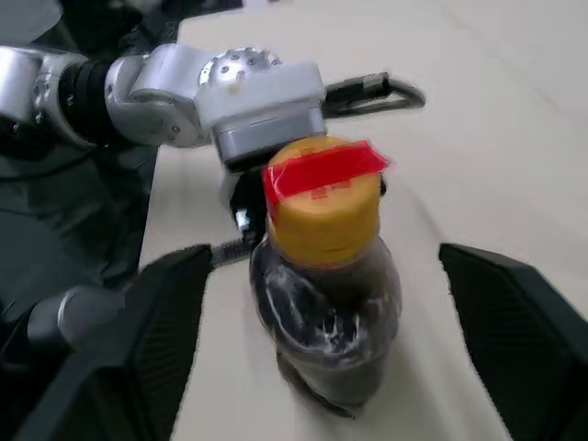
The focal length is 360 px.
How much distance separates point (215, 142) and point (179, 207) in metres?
0.182

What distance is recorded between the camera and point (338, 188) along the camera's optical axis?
8.5cm

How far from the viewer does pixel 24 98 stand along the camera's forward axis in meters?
0.255

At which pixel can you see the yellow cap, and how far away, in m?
(324, 209), 0.083 m

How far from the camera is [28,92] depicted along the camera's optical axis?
0.842 feet

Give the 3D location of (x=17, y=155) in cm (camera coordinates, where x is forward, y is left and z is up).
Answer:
(29.2, 22.4, 5.5)

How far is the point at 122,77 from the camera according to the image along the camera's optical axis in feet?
0.775

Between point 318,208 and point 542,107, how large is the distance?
0.355 m

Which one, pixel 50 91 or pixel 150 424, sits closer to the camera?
pixel 150 424

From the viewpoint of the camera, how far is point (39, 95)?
25.4 cm

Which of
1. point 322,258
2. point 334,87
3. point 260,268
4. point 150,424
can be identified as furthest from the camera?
point 334,87

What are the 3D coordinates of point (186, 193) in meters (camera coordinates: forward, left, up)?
(0.321, 0.093, 0.025)

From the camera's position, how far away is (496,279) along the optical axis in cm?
7.6

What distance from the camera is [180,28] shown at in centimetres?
57.6

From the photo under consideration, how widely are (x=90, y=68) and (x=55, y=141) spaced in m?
0.070

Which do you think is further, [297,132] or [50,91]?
[50,91]

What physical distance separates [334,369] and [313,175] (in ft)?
0.213

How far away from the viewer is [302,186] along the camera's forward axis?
0.284ft
